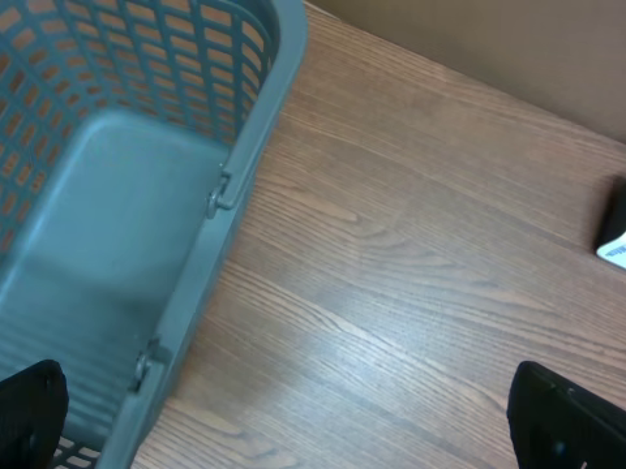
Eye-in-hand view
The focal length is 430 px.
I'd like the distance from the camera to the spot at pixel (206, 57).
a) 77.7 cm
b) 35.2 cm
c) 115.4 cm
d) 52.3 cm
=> b
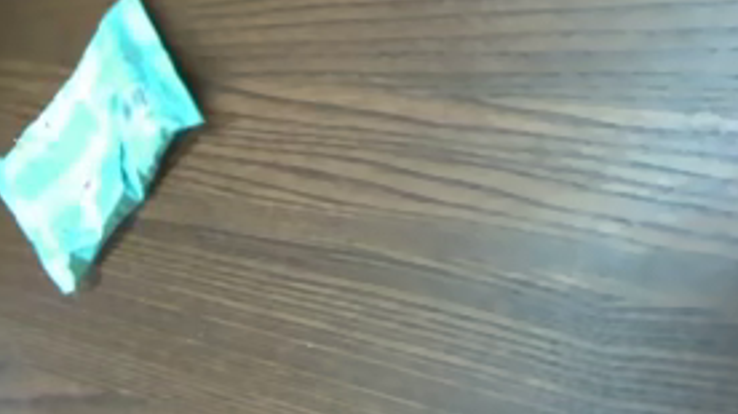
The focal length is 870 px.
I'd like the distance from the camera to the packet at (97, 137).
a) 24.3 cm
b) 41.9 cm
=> b
